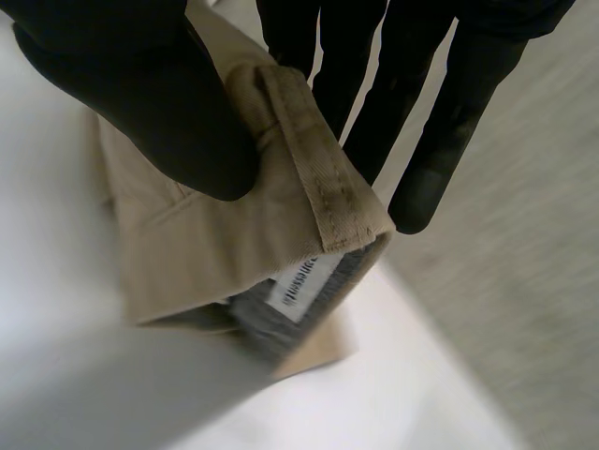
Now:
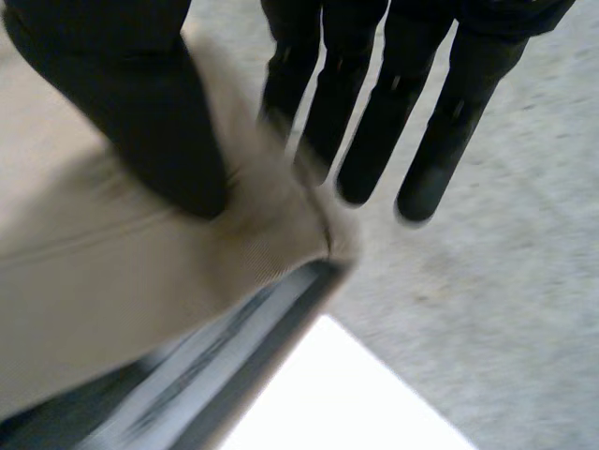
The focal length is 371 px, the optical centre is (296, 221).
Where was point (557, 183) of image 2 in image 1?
out of view
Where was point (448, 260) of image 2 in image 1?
[555, 321]
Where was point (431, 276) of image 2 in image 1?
[537, 331]
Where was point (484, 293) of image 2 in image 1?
[584, 357]
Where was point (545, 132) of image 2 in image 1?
out of view
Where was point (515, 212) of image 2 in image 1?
out of view
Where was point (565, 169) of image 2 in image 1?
out of view
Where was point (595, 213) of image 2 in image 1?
out of view
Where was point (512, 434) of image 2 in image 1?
out of view
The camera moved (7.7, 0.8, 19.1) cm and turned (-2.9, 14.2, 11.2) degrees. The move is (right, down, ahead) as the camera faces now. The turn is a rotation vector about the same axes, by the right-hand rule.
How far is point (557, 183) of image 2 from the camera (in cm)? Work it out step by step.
Same point in image 1: out of view, so can't triangulate
Estimated depth ≈ 44.1 cm
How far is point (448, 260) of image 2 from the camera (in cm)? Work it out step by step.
Same point in image 1: (555, 321)
Lens distortion: small
Without the rotation = (555, 321) rotated by (2.9, -14.2, -11.2) degrees = (445, 253)
Shift in y = 253 - 260 = -7 px, too small to triangulate
Estimated depth ≈ 48.4 cm
